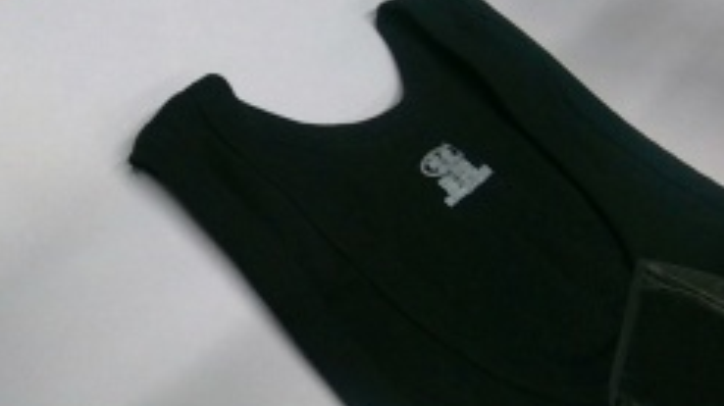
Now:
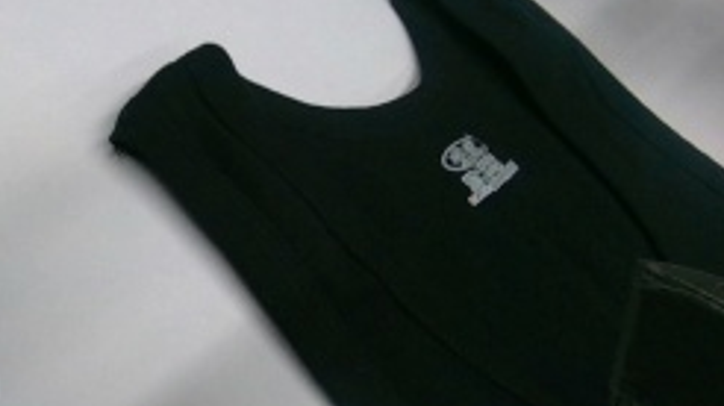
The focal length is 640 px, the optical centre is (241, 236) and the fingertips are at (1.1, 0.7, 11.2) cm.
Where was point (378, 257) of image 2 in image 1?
[363, 254]
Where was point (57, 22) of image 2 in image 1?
[81, 60]
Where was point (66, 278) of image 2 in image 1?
[95, 279]
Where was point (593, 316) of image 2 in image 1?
[558, 300]
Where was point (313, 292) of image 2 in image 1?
[306, 287]
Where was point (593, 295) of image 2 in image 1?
[558, 282]
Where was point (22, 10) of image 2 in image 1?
[51, 52]
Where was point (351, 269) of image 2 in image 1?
[339, 265]
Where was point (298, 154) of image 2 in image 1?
[292, 166]
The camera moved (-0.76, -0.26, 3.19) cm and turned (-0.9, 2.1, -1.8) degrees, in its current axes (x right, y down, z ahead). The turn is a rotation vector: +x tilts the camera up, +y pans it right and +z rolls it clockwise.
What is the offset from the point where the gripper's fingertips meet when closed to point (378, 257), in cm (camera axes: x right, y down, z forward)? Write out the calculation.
In image 1: (363, 254)
Lens distortion: small
Without the rotation = (363, 254) rotated by (0.9, -2.1, 1.8) degrees = (338, 247)
Shift in x = 338 − 378 = -40 px
Pixels from centre = 338 − 241 = 97 px
Depth = (focal length × move right − pixels from centre × move ahead) / shift = (640 × (-0.76) − 97 × 3.19) / (-40) = (-486.4 − 309.43) / (-40) = -795.83 / (-40) = 19.9 cm
Right of the camera = (x − centre x) × depth / focal length = (378 − 241) × 19.9 / 640 = 4.3 cm
Down from the camera = (y − centre y) × depth / focal length = (257 − 236) × 19.9 / 640 = 0.7 cm
From the fingertips = (right, down, depth) − fingertips = (4.3, 0.7, 19.9) − (1.1, 0.7, 11.2) = (3.2, 0.0, 8.7) cm
Would the fingertips close on that exact spot? no
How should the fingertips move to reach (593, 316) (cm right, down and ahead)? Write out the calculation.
In image 1: (558, 300)
Lens distortion: small
Without the rotation = (558, 300) rotated by (0.9, -2.1, 1.8) degrees = (527, 298)
Shift in x = 527 − 593 = -66 px
Pixels from centre = 527 − 241 = 286 px
Depth = (focal length × move right − pixels from centre × move ahead) / shift = (640 × (-0.76) − 286 × 3.19) / (-66) = (-486.4 − 912.34) / (-66) = -1398.74 / (-66) = 21.2 cm
Right of the camera = (x − centre x) × depth / focal length = (593 − 241) × 21.2 / 640 = 11.7 cm
Down from the camera = (y − centre y) × depth / focal length = (316 − 236) × 21.2 / 640 = 2.6 cm
From the fingertips = (right, down, depth) − fingertips = (11.7, 2.6, 21.2) − (1.1, 0.7, 11.2) = (10.6, 1.9, 10.0) cm
Would the fingertips close on that exact spot? no
